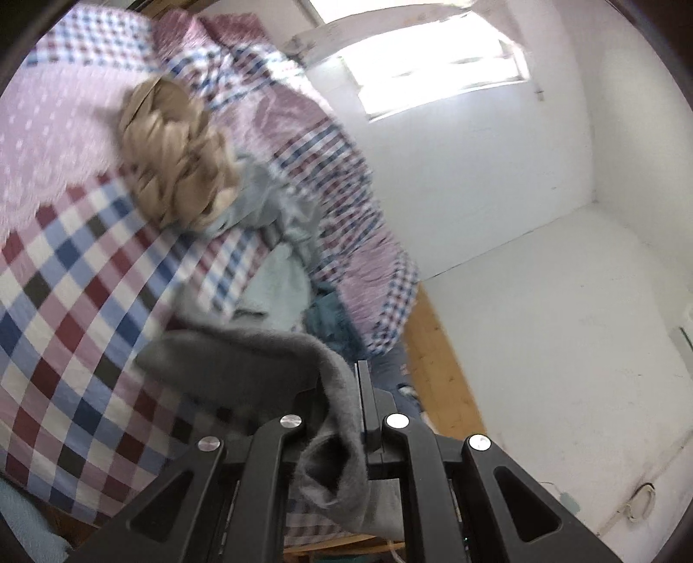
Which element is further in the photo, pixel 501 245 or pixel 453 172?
pixel 501 245

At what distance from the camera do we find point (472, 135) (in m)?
1.201

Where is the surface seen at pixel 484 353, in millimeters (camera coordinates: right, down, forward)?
(787, 290, 1300)

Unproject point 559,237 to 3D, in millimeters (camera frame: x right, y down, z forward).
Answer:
(1661, -485, 1481)

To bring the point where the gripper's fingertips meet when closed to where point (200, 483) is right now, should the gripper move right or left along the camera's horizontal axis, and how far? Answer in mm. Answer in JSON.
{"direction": "left", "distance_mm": 36}

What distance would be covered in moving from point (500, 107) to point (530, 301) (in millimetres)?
1211

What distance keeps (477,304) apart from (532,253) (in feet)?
2.054

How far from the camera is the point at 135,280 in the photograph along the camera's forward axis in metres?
0.220

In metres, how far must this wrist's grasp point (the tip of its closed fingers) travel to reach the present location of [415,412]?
0.978

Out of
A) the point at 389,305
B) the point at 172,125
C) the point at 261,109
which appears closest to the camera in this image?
the point at 172,125

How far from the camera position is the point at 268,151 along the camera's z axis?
0.691 m

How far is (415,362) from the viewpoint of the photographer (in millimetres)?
1410

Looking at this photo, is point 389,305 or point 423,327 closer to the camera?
point 389,305

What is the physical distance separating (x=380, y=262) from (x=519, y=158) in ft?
4.168

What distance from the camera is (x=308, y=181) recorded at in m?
0.835

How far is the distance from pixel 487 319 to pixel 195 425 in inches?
61.97

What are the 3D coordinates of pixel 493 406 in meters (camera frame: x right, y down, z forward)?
(0.753, 0.522, 1.092)

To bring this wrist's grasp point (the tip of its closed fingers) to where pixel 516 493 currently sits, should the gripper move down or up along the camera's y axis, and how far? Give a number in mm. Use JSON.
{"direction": "down", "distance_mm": 17}

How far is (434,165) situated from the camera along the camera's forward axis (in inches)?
52.28

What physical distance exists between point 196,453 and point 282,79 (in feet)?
3.310

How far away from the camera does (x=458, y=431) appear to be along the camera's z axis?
1.058 metres

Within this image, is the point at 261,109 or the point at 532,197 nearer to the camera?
the point at 261,109

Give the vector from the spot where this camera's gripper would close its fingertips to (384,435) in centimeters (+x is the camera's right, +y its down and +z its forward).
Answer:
(1.5, 0.9, -5.1)

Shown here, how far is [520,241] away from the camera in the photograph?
165.3cm

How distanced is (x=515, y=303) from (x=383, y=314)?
958 millimetres

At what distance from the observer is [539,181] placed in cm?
137.9

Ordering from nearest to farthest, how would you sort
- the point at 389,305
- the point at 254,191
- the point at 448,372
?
the point at 254,191 < the point at 389,305 < the point at 448,372
